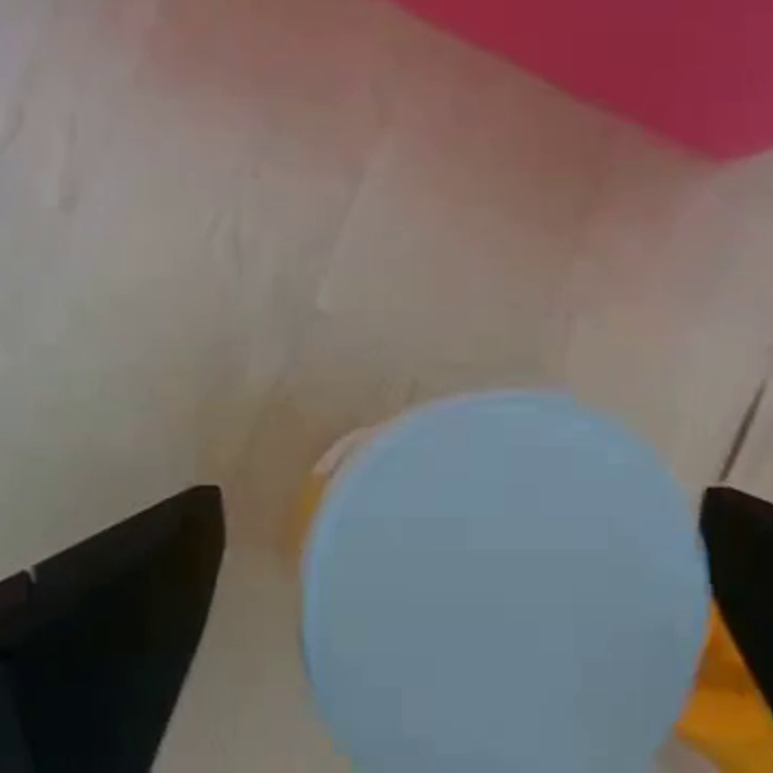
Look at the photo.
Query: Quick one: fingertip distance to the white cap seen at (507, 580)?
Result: 0.042 m
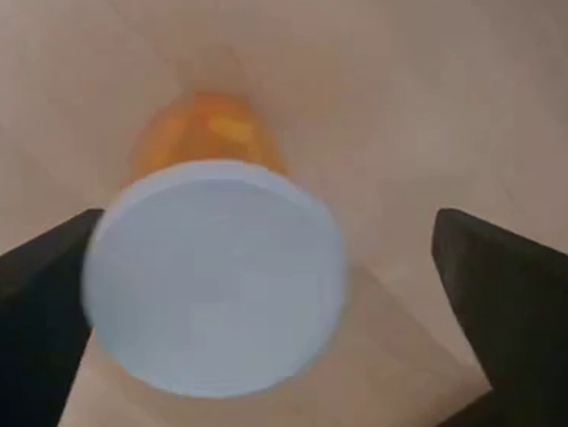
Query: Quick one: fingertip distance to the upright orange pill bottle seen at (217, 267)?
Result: 0.029 m
